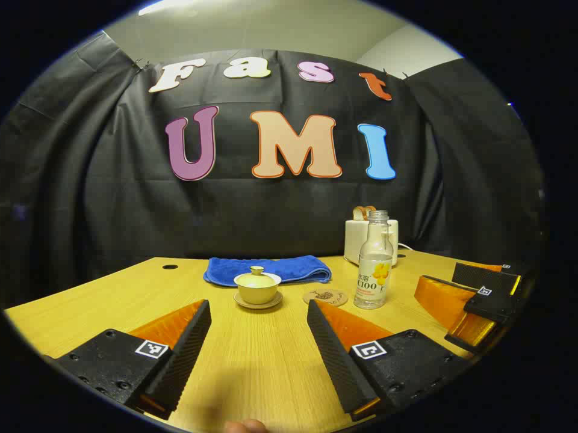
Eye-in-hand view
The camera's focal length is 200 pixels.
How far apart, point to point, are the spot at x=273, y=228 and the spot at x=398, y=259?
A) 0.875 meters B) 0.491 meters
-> B)
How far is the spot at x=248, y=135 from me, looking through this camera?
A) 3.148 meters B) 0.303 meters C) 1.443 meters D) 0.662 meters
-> D)
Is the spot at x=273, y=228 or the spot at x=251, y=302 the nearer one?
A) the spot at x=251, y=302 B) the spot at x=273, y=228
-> A)
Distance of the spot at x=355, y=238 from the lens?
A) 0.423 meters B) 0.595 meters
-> B)
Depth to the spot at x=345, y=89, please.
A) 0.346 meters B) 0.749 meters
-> B)
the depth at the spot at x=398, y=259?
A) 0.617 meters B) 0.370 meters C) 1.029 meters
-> A)
